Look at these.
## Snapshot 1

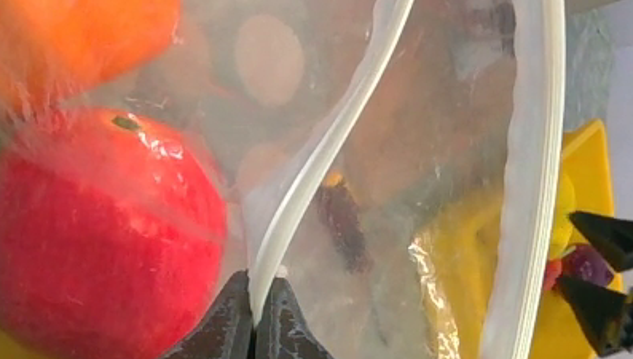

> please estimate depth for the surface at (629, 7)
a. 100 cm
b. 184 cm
a
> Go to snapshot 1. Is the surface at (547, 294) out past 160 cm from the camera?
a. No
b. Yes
a
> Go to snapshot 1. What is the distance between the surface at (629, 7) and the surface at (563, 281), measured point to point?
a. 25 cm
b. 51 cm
b
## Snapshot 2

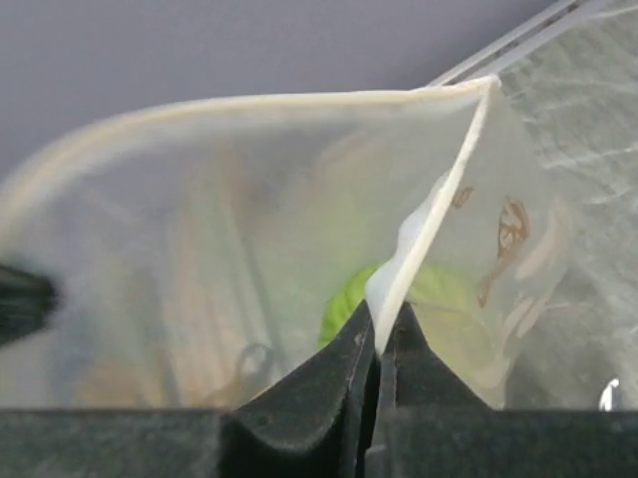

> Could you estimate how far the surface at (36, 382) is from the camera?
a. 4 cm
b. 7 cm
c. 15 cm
c
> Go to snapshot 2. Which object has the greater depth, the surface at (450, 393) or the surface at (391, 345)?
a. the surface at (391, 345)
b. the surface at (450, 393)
a
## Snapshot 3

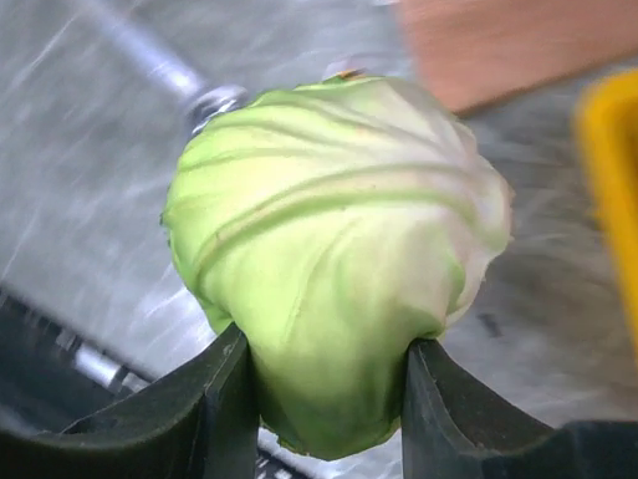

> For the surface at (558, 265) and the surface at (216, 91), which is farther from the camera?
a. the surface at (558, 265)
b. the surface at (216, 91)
b
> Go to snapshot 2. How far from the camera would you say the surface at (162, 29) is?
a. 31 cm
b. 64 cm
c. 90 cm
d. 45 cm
d
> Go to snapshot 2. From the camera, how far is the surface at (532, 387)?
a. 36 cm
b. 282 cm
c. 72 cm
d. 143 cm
a
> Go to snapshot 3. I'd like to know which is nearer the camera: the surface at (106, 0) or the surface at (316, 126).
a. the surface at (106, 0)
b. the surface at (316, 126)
b
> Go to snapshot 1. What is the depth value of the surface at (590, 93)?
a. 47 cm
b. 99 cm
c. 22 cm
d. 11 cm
b
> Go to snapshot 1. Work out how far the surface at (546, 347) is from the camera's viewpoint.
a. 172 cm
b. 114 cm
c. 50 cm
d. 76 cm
d
